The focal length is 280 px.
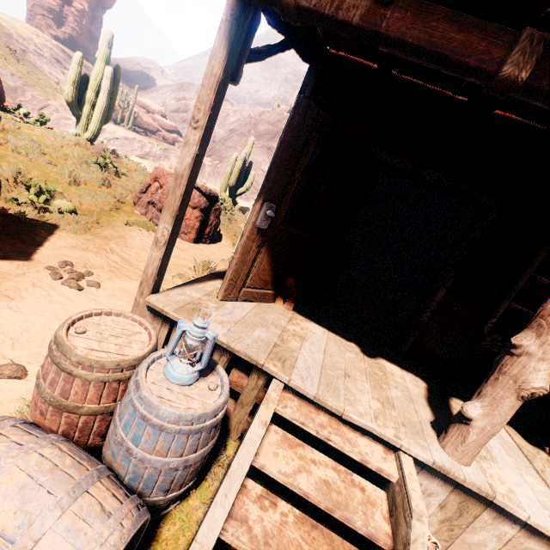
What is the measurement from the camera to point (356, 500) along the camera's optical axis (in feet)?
6.35

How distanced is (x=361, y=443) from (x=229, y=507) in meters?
1.14

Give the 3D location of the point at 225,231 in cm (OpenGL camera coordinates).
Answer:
(-179, 157, -995)

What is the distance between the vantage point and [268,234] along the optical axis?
3021 millimetres

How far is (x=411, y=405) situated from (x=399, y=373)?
0.58m

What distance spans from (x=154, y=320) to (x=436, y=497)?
2888 millimetres

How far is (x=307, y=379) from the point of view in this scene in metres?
2.43

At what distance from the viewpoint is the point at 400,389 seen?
2951mm

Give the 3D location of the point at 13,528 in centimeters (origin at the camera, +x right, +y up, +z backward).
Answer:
(-110, -107, -116)

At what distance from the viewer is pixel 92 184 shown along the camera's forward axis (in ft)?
23.9

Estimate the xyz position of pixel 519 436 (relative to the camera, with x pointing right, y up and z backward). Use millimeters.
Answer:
(2796, -1842, -3145)

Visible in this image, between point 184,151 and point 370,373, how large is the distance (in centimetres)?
286

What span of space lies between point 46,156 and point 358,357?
925 centimetres

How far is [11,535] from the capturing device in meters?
1.14

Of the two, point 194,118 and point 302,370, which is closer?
point 194,118

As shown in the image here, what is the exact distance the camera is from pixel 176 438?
5.25 ft

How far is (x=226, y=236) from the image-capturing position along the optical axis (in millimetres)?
9633

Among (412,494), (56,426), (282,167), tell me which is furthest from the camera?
(282,167)

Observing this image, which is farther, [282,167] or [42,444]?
[282,167]

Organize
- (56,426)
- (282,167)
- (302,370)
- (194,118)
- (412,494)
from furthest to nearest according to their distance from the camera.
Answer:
(282,167), (302,370), (194,118), (412,494), (56,426)

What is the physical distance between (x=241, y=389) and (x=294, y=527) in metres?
1.07

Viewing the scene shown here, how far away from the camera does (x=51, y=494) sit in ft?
4.20

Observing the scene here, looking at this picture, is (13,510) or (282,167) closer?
(13,510)
